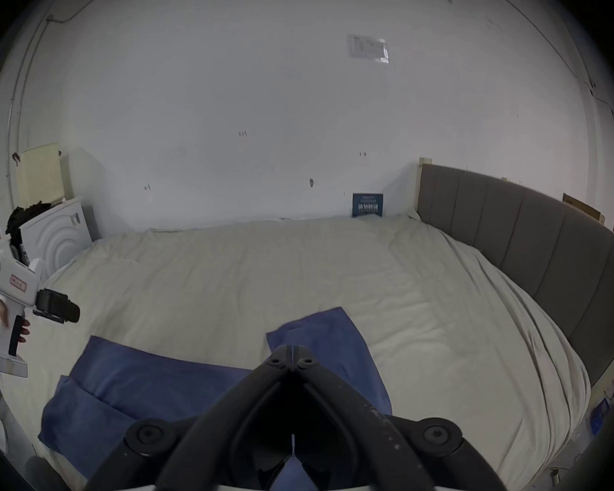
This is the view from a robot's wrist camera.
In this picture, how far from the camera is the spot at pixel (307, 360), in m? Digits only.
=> 0.085
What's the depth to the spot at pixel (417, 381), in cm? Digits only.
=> 25.9
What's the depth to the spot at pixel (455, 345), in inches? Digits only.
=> 12.1
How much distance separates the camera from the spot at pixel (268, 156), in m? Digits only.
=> 0.986
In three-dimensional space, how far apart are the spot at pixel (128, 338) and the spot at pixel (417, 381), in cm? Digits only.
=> 57.6
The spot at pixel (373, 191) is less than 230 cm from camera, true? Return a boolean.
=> true
